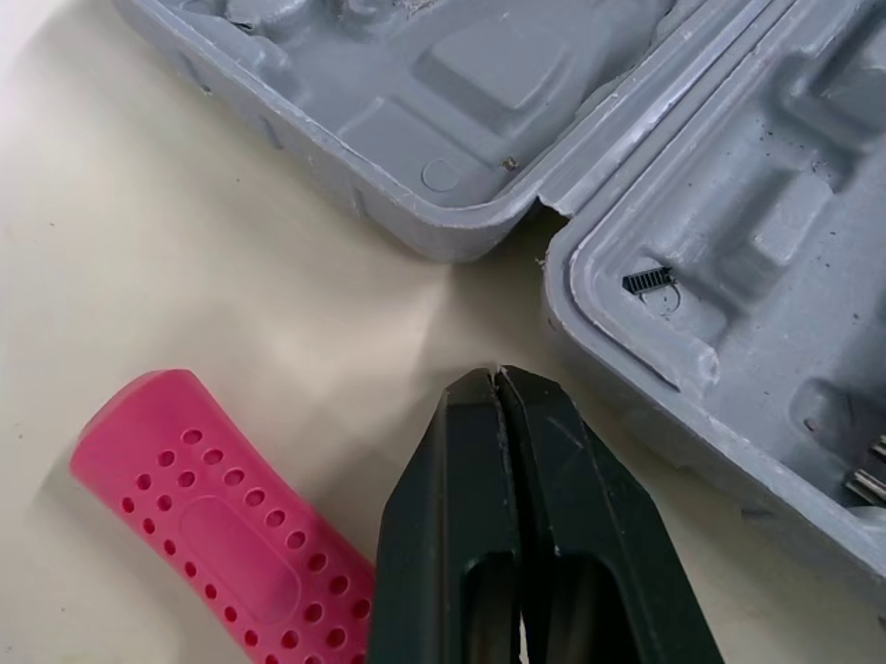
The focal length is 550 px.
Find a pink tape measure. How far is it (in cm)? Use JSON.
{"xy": [161, 453], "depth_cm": 9.0}
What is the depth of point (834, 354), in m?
0.099
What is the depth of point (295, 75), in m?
0.125
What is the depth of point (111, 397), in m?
0.099
